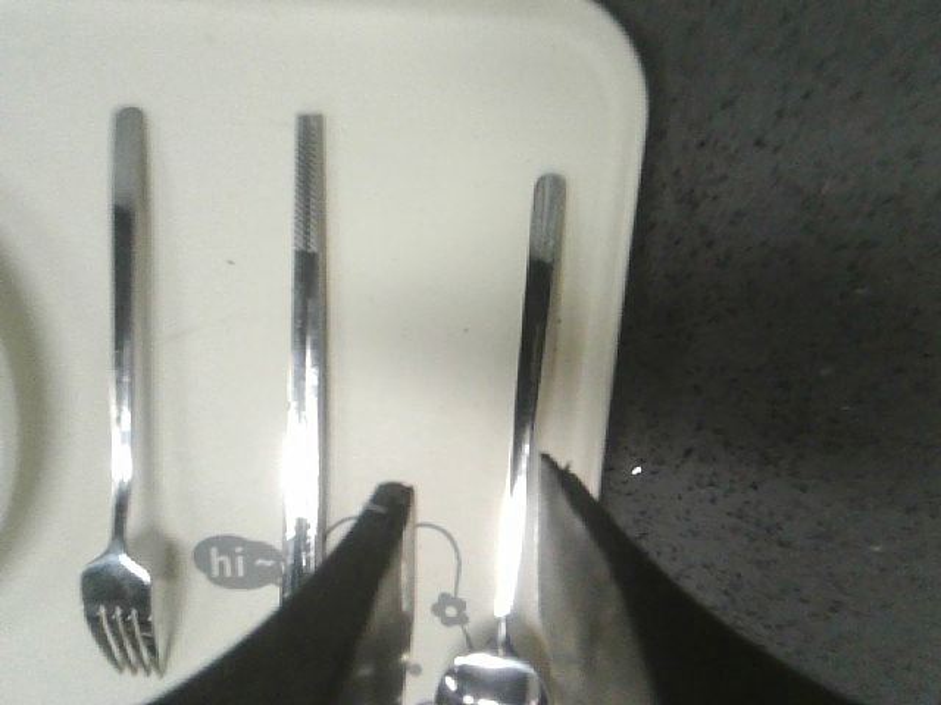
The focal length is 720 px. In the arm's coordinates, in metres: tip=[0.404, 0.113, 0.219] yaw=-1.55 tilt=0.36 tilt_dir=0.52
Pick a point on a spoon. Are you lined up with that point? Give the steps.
Spoon: at (497, 676)
Where the gripper would land: (543, 423)
Error right in the picture ≈ -0.017 m
Error up in the picture ≈ -0.080 m
Picture right, in the arm's axes = (cos(yaw), sin(yaw)) = (cos(-1.55), sin(-1.55)) = (0.021, -1.000)
Picture up, in the arm's axes = (-sin(yaw), cos(yaw)) = (1.000, 0.021)
Move = error right · picture right + error up · picture up = -0.017 · (0.021, -1.000) + (-0.080) · (1.000, 0.021) = (-0.080, 0.015) m
Target = tip + move = (0.404, 0.113) + (-0.080, 0.015) = (0.324, 0.128) m
Length of the move = √((-0.080)² + 0.015²) = 0.081 m
Lined up (within 0.02 m)? 0.081 ≥ 0.02, so no
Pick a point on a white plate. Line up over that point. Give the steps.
White plate: at (449, 102)
Where the gripper would land: (543, 423)
Error right in the picture ≈ -0.025 m
Error up in the picture ≈ 0.098 m
Picture right, in the arm's axes = (cos(yaw), sin(yaw)) = (cos(-1.55), sin(-1.55)) = (0.021, -1.000)
Picture up, in the arm's axes = (-sin(yaw), cos(yaw)) = (1.000, 0.021)
Move = error right · picture right + error up · picture up = -0.025 · (0.021, -1.000) + 0.098 · (1.000, 0.021) = (0.097, 0.027) m
Target = tip + move = (0.404, 0.113) + (0.097, 0.027) = (0.501, 0.140) m
Length of the move = √(0.097² + 0.027²) = 0.101 m
Lined up to begin with (within 0.02 m)? 0.101 ≥ 0.02, so no
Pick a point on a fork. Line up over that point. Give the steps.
Fork: at (115, 580)
Where the gripper would land: (543, 423)
Error right in the picture ≈ -0.133 m
Error up in the picture ≈ -0.046 m
Picture right, in the arm's axes = (cos(yaw), sin(yaw)) = (cos(-1.55), sin(-1.55)) = (0.021, -1.000)
Picture up, in the arm's axes = (-sin(yaw), cos(yaw)) = (1.000, 0.021)
Move = error right · picture right + error up · picture up = -0.133 · (0.021, -1.000) + (-0.046) · (1.000, 0.021) = (-0.049, 0.132) m
Target = tip + move = (0.404, 0.113) + (-0.049, 0.132) = (0.355, 0.245) m
Length of the move = √((-0.049)² + 0.132²) = 0.141 m
Lined up to begin with (within 0.02 m)? 0.141 ≥ 0.02, so no
